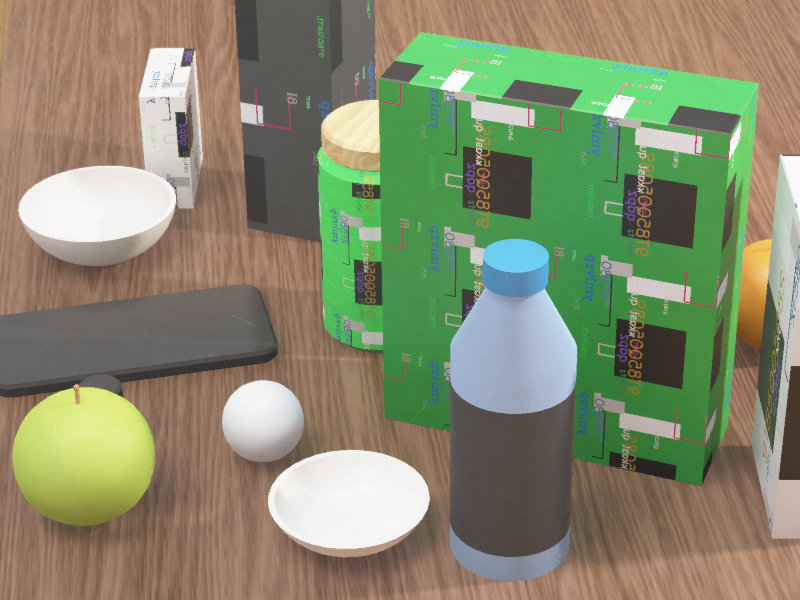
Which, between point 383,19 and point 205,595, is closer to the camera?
point 205,595

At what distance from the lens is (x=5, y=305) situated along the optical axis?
1.209 m

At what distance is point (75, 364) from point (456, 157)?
0.888 feet

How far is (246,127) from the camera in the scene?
124.4 centimetres

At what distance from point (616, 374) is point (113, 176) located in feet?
1.320

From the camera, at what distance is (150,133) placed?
1.276 metres

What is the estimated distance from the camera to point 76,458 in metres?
0.989

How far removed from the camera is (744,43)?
1509 mm

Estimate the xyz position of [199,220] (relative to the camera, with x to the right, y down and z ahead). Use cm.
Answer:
(-12.7, -5.0, 129.3)

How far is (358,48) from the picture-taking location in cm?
123.5

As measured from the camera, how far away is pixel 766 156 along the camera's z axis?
1358 mm

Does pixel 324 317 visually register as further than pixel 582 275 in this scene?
Yes

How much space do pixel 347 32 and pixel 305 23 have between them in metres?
0.033

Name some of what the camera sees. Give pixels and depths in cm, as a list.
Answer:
- box (604, 220): 99.2 cm
- bottle (512, 421): 93.9 cm

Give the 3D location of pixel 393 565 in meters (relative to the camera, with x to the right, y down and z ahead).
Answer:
(-0.003, 0.130, 1.000)

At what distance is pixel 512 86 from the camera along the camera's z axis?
0.988 metres

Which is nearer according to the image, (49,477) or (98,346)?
(49,477)

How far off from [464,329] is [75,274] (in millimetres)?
372
